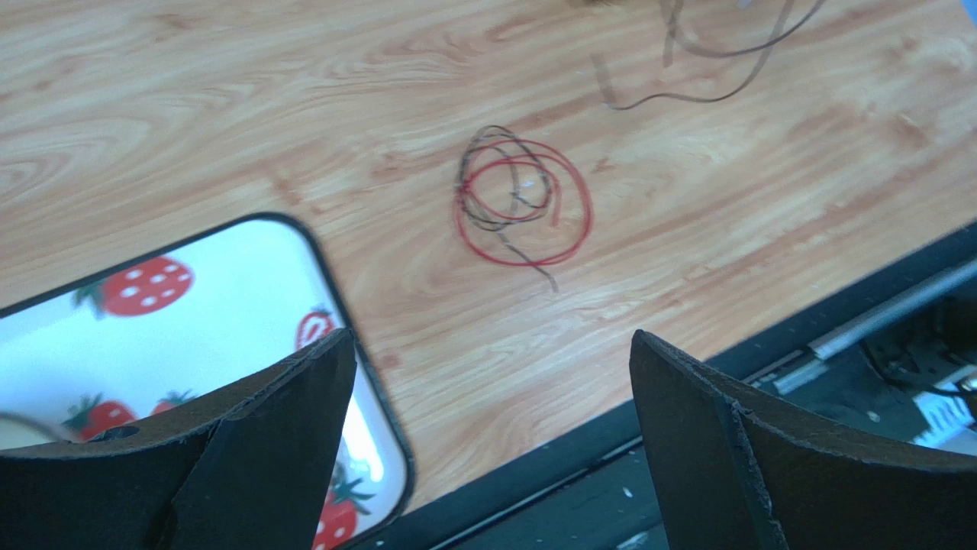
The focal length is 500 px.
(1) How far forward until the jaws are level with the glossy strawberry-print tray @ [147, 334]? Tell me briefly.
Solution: Close to 12.7 centimeters.
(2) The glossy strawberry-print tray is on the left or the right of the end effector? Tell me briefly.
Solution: Left for the glossy strawberry-print tray.
